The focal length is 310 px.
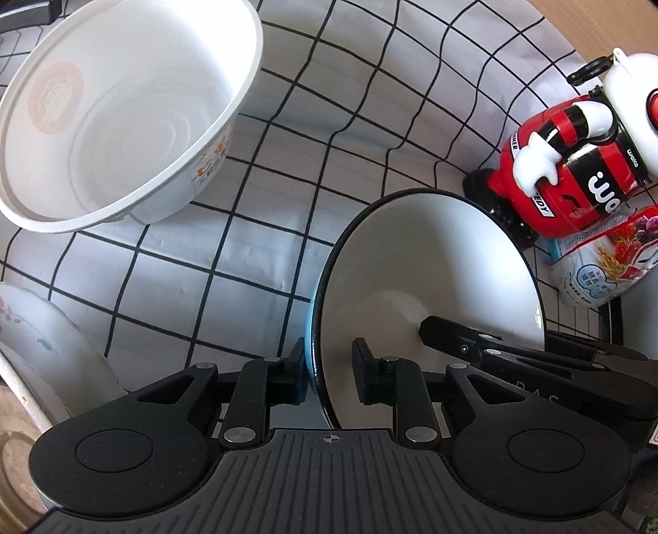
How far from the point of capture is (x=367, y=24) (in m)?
0.161

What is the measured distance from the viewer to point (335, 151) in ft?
0.713

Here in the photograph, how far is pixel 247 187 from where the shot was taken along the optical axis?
186 millimetres

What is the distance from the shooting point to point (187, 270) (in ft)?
0.528

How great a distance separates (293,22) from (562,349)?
0.269 m

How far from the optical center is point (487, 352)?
13.0 centimetres

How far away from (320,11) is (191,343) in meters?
0.221

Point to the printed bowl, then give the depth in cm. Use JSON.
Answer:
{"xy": [123, 119], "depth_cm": 16.1}

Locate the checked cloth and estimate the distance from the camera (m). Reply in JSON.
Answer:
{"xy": [287, 164], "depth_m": 0.201}

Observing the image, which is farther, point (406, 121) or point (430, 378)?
point (406, 121)

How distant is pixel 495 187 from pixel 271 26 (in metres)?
0.216

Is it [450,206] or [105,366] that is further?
[450,206]

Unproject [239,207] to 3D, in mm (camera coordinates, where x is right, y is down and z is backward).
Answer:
(-56, -40, -181)

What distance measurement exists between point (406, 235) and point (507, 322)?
82mm

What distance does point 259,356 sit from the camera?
0.163 metres

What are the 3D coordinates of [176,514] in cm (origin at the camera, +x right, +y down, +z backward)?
(-2.6, 4.0, -3.4)

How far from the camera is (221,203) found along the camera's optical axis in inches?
7.01

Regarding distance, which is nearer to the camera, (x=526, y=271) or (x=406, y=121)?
(x=526, y=271)

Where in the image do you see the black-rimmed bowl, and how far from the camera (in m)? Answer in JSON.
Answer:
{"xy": [432, 279], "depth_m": 0.180}

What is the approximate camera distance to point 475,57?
0.641 feet
